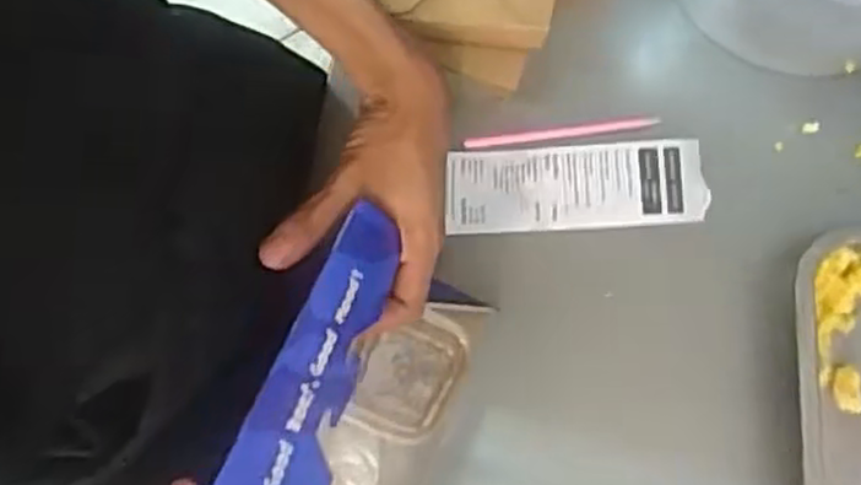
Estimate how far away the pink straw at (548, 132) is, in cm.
61.4
